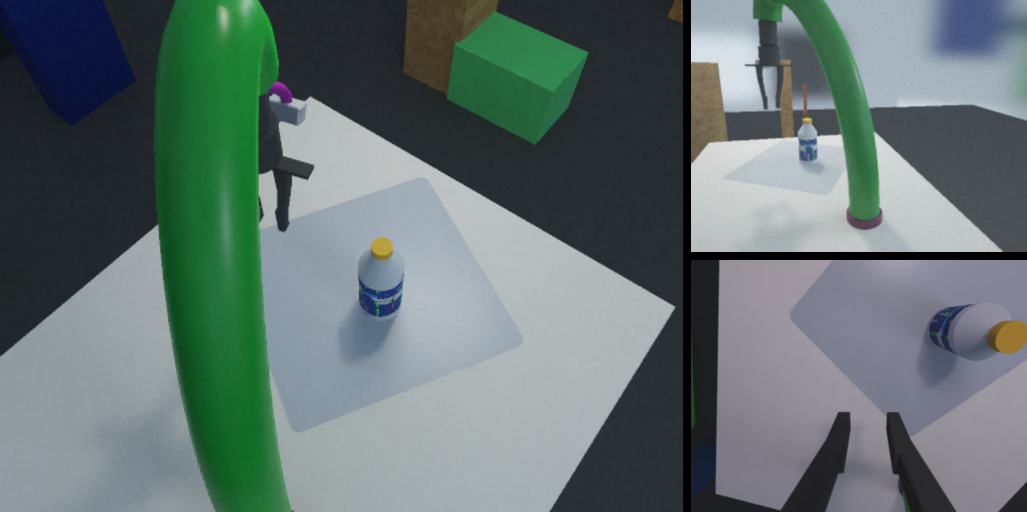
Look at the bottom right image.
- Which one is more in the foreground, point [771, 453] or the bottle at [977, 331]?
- the bottle at [977, 331]
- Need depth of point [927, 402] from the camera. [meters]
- 0.364m
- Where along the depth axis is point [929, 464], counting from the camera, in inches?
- 16.7in
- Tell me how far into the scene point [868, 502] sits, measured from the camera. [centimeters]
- 48.7cm
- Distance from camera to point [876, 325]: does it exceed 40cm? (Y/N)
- N
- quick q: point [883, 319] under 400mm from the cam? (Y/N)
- Y
